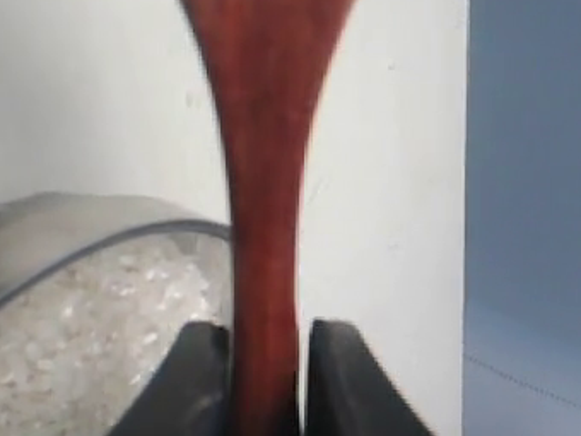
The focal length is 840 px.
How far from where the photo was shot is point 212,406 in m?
0.093

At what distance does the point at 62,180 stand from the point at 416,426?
144 mm

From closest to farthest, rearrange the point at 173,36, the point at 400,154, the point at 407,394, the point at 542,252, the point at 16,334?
the point at 16,334 < the point at 173,36 < the point at 400,154 < the point at 407,394 < the point at 542,252

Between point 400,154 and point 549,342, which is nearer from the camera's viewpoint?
point 400,154

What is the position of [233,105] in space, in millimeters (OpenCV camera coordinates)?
(-6, -12, 91)

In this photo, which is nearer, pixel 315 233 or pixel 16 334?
pixel 16 334

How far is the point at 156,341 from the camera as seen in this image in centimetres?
19.2

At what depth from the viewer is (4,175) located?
0.197 metres

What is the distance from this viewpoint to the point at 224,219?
274 millimetres

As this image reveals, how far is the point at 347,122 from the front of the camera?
1.063 feet

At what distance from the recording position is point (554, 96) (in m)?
0.714

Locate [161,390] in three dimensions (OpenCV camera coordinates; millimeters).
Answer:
(-14, 19, 96)

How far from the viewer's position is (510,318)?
93.7 cm

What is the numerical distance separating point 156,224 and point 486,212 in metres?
0.747

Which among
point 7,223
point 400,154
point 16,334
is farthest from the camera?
point 400,154

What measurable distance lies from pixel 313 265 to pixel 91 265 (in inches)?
7.03

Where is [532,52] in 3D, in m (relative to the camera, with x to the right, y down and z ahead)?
(0.201, -0.138, 0.698)

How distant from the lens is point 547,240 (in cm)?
82.9

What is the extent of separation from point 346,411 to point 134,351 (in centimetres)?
10.5

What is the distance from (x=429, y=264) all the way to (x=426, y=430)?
363 millimetres

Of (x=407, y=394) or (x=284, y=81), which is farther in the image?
(x=407, y=394)

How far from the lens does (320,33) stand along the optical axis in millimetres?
91
